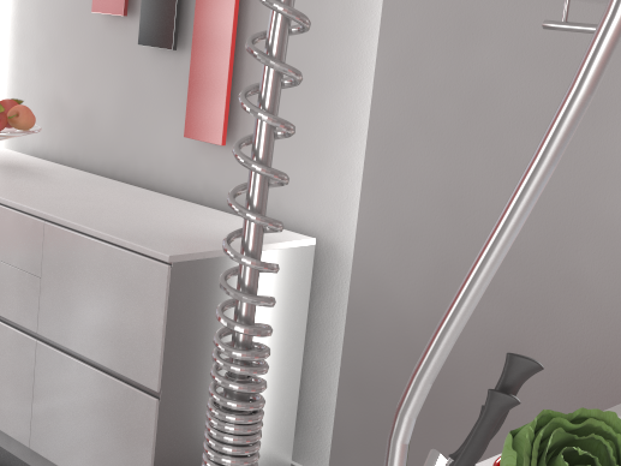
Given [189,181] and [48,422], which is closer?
[48,422]

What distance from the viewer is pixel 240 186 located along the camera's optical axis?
0.61m

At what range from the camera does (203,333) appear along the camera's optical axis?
3096 mm

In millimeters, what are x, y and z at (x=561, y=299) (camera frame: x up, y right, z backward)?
(-164, 621, -2666)

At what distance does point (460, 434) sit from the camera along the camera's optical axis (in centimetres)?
290

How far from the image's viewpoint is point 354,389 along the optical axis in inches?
124

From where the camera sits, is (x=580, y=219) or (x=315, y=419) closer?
(x=580, y=219)

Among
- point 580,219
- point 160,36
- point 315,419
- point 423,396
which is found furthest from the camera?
point 160,36

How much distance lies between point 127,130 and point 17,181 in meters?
0.51

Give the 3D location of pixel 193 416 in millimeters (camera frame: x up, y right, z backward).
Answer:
(-537, -343, -3139)

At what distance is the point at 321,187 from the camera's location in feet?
11.3

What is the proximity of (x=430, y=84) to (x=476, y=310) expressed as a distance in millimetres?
616

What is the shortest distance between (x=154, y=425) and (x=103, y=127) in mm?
1556

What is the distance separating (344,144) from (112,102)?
1.20 m

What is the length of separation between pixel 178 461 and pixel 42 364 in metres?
0.59

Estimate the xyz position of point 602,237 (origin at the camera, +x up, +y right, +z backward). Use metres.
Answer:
(-0.01, 0.70, -2.58)

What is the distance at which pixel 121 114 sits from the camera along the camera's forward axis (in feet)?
13.5

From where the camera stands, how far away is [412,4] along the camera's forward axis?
2893mm

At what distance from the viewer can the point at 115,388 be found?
10.3 feet

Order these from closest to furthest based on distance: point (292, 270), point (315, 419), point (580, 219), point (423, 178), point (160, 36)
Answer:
point (580, 219)
point (423, 178)
point (292, 270)
point (315, 419)
point (160, 36)

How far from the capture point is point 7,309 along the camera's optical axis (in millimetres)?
3499

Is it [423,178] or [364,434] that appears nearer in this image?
[423,178]

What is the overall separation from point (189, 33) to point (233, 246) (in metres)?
1.05
